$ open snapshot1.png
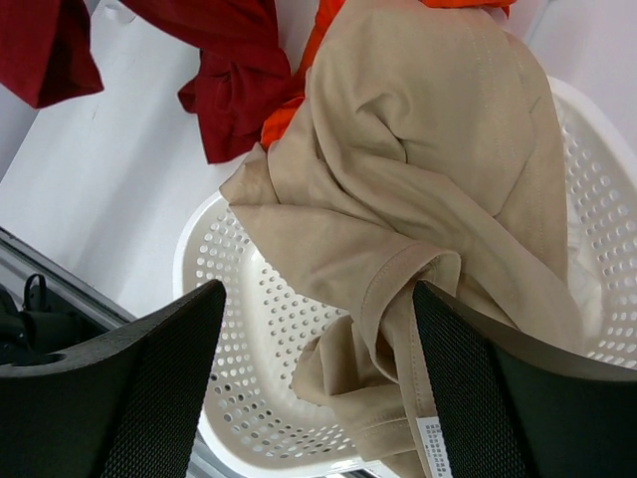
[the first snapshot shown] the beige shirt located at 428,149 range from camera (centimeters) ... 23.9
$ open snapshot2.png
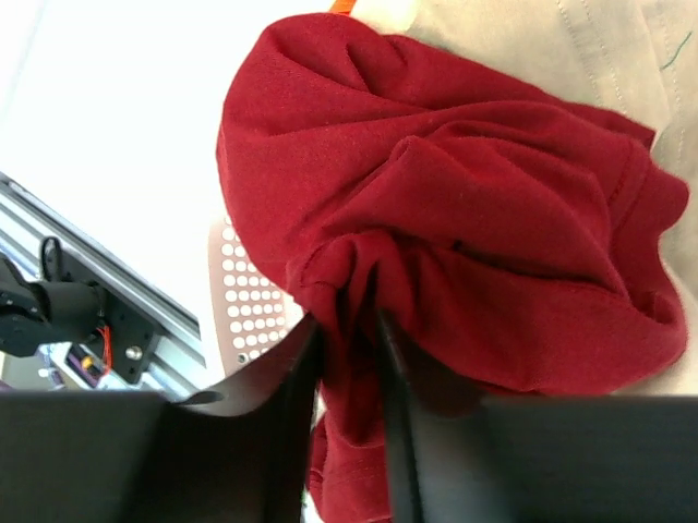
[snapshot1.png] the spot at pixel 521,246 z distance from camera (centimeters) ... 20.2
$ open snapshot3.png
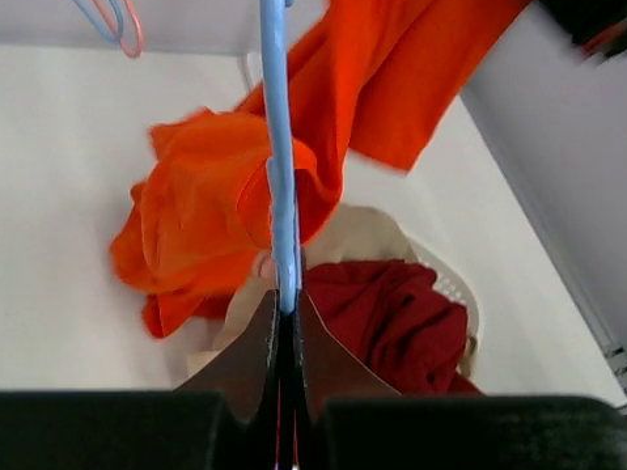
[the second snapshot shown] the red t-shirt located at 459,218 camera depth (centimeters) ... 13.8
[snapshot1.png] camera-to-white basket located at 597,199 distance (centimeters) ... 27.8
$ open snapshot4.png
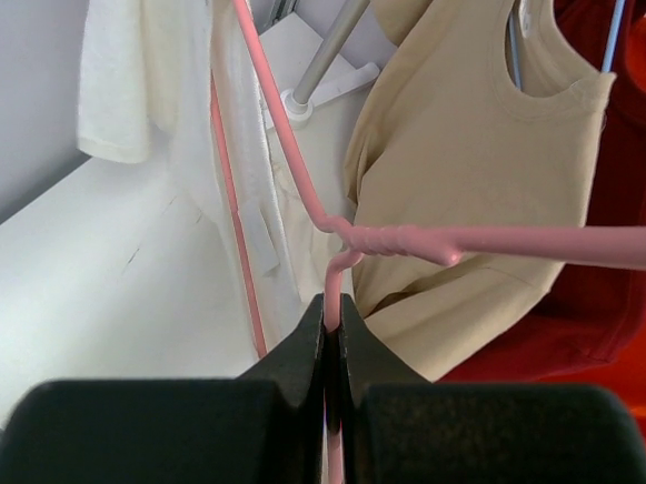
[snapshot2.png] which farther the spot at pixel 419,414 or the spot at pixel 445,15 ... spot at pixel 445,15
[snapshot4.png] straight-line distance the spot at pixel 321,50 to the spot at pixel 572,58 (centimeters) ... 32.7
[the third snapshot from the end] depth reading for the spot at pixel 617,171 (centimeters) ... 14.5
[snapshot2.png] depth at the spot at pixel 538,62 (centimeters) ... 16.7
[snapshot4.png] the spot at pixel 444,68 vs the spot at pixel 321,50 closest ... spot at pixel 444,68
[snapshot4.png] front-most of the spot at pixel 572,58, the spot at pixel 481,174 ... spot at pixel 572,58
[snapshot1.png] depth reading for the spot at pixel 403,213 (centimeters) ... 22.9
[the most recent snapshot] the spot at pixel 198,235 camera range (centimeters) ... 57.8
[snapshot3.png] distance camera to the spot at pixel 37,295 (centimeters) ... 55.8
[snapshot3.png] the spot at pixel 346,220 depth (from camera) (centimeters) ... 55.9
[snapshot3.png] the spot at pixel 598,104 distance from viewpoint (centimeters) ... 91.2
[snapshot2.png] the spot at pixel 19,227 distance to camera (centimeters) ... 53.7
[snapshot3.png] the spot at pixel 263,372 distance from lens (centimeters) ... 8.8
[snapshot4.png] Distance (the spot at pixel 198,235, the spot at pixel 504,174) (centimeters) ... 39.0
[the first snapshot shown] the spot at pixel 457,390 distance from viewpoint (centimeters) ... 10.5
